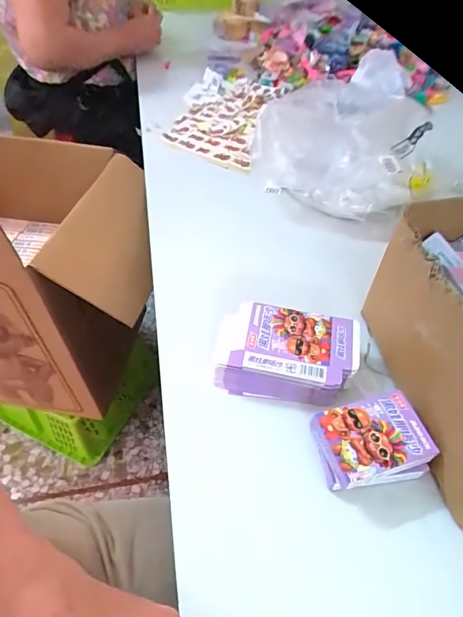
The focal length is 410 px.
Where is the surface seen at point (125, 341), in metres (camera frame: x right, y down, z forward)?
(-0.233, 0.072, 0.900)

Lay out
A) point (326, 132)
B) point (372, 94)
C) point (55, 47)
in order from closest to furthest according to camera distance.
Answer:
point (326, 132) → point (372, 94) → point (55, 47)

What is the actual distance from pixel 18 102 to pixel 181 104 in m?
0.448

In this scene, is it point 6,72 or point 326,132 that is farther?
point 6,72

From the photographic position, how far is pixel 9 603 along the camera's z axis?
0.190 m

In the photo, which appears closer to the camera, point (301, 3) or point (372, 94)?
point (372, 94)

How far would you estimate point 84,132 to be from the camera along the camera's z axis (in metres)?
1.021

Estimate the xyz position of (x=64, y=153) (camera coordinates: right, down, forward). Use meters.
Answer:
(-0.331, -0.308, 0.814)

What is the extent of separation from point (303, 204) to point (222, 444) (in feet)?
1.261

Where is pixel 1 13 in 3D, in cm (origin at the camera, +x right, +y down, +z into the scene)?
(-50.3, -64.6, 89.8)

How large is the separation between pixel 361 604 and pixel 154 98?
3.191ft

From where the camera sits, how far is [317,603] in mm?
347

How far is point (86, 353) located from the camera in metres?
0.912

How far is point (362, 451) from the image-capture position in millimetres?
359

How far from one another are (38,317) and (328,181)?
19.84 inches

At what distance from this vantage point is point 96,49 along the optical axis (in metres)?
0.954

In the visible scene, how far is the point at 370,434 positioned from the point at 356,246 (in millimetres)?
361

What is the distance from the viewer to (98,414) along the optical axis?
94.0 cm

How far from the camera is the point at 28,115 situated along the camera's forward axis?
1.027 metres

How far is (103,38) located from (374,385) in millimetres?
970

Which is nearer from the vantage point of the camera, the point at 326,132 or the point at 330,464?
the point at 330,464

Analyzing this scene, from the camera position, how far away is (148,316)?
1341 millimetres

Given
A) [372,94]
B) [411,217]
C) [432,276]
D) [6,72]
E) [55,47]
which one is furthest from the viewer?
[6,72]
